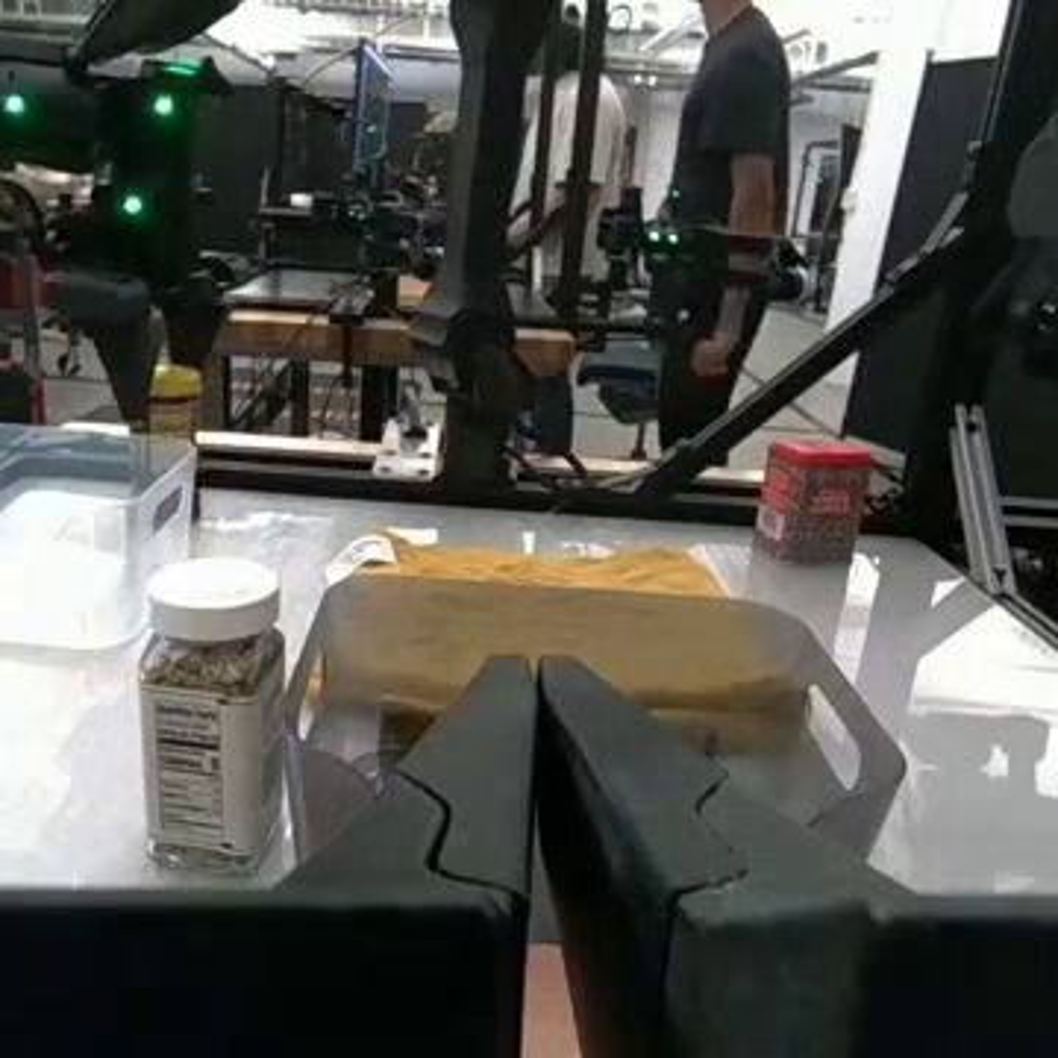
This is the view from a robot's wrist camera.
Leaving out the nearer of the white-capped jar and the yellow cap at [174, 380] to the camera, is the yellow cap at [174, 380] the one left?
yes
Suppose the image is mirrored top-to-bottom; is the white-capped jar then positioned lower in it than the yellow cap at [174, 380]?
no
Does the white cap at [207, 592] appear somewhere other than right of the photo's centre?
yes
Starting at the middle of the photo, does the path to the white-capped jar head away from or towards the right border?
away from
Which statement about distance from the camera is true: the white-capped jar is nearer or the yellow cap at [174, 380] is nearer?
the white-capped jar is nearer
If the camera swivels sideways, in which direction, left or right, is the white-capped jar lost before it is ever centred?
right
